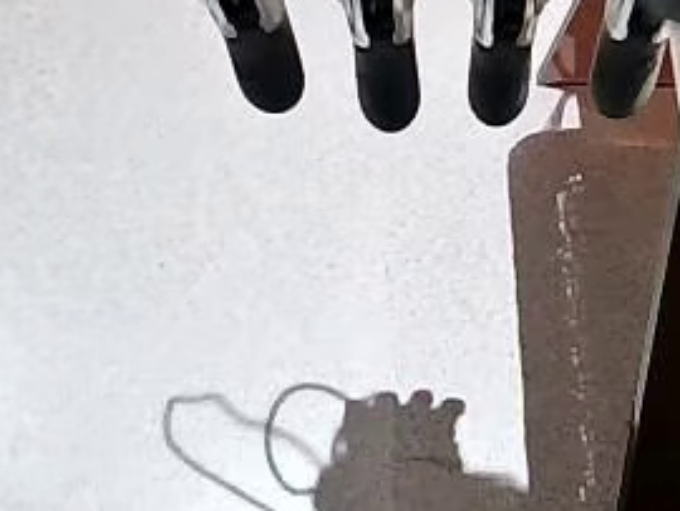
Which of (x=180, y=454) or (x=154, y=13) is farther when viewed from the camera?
(x=154, y=13)

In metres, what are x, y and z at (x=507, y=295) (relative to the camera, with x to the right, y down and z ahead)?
(0.130, 0.032, 0.598)

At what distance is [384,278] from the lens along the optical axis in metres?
0.605

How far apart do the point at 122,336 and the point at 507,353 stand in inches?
11.20

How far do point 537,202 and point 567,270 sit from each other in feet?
0.205

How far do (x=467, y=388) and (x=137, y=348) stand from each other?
0.796ft

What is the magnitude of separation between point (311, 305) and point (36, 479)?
22.3 cm

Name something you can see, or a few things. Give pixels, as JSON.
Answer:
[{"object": "dark low stand", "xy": [676, 434]}]

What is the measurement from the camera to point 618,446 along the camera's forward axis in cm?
55.0

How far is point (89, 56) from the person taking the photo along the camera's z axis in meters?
0.684

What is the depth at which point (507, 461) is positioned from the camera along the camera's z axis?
0.548 m

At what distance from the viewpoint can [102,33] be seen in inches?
27.32

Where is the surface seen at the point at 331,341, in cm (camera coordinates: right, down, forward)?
(-0.6, 6.5, 58.5)

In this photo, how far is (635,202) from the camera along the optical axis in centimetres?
63.0

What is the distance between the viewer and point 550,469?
0.545 m

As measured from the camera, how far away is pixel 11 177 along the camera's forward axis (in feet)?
2.092

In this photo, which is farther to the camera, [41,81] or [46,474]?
[41,81]
